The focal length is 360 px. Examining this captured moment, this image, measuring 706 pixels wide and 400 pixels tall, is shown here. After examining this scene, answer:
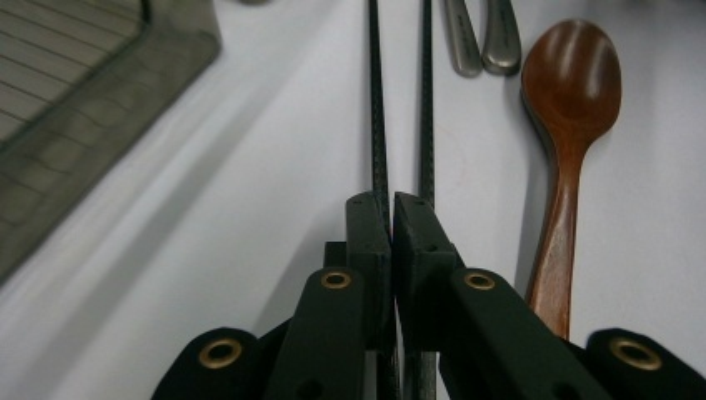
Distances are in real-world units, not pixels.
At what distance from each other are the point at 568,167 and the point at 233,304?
121mm

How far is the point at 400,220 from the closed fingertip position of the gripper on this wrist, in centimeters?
2.5

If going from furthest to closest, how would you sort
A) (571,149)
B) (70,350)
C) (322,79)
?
(322,79), (571,149), (70,350)

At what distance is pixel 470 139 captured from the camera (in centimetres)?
14.5

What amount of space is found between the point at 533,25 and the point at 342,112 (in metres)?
0.119

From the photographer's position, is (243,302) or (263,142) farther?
(263,142)

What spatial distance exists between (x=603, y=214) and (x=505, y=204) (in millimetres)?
38

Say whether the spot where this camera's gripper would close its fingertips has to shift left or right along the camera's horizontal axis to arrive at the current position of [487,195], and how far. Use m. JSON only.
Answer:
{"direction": "right", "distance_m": 0.040}

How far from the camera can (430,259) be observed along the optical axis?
0.244ft

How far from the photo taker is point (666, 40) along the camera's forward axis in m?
0.191

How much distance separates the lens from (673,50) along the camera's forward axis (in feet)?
0.615

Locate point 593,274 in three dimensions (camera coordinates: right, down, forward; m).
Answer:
(0.082, 0.025, 0.122)

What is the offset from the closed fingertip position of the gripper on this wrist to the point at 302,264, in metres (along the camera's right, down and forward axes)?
(-0.026, 0.013, 0.000)

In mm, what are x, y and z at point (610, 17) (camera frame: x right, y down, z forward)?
(141, -100, 196)

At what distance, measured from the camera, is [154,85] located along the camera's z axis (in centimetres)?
12.3

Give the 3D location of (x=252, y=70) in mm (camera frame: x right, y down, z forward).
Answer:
(-42, -54, 151)

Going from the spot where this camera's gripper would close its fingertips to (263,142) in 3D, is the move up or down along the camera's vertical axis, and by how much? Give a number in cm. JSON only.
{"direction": "up", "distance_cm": 2.9}

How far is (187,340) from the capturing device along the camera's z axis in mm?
100

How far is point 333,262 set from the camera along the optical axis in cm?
8.6

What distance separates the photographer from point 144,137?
5.09 inches

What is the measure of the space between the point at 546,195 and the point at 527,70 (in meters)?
0.055

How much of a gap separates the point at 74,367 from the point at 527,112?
18.0 centimetres

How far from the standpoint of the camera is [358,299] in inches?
2.56

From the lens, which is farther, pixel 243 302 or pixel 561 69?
pixel 561 69

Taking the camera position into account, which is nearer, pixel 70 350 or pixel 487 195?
pixel 70 350

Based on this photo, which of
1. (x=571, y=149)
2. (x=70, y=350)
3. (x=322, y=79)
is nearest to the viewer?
(x=70, y=350)

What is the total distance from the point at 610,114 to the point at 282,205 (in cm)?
13.1
